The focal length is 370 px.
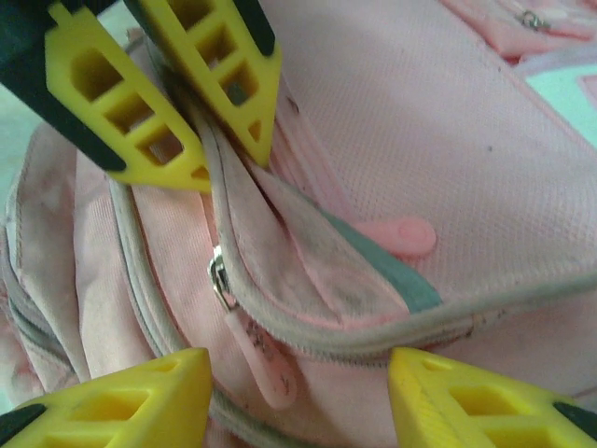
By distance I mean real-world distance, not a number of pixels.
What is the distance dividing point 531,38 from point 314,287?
0.19 m

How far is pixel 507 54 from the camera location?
7.29 inches

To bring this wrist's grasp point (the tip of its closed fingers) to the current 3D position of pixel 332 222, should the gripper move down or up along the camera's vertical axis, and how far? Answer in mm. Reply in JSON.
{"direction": "up", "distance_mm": 37}

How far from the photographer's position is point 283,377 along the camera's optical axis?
0.10 m

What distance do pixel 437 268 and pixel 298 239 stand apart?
0.04 m

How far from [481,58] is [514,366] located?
132 mm

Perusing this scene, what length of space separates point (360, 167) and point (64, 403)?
105 millimetres

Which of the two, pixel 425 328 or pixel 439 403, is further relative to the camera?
pixel 425 328

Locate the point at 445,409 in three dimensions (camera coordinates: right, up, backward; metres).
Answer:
(0.025, -0.031, -0.063)

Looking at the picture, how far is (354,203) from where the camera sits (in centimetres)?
12.2

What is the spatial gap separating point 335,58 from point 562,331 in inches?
5.40

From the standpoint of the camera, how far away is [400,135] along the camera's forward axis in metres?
0.14

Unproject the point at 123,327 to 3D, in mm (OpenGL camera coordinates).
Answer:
(-58, -33, -120)

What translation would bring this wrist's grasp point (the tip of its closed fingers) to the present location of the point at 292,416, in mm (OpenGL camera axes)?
(-2, -19, -11)

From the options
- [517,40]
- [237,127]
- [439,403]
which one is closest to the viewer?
[439,403]

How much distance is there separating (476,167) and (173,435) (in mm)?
123

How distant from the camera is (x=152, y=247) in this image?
124 millimetres

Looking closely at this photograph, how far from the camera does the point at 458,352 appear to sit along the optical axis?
4.12 inches

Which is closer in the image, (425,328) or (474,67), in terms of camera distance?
(425,328)

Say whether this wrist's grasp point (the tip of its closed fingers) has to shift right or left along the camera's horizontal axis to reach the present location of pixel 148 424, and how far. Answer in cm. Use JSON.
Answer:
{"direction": "left", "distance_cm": 2.5}

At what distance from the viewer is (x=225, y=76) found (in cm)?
10.2

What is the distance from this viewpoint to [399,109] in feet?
0.48

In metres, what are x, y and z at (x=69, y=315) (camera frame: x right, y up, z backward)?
(-0.087, -0.033, -0.137)

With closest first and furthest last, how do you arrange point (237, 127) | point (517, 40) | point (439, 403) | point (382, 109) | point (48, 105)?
point (439, 403)
point (48, 105)
point (237, 127)
point (382, 109)
point (517, 40)

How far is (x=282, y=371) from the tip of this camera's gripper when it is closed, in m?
0.01

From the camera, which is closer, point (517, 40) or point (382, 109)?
point (382, 109)

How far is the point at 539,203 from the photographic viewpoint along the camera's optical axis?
0.12 metres
